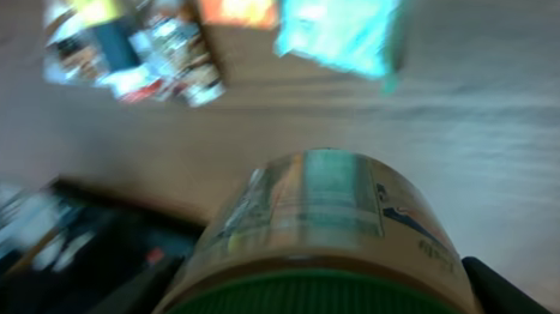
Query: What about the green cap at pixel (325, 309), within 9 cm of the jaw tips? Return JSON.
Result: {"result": true}
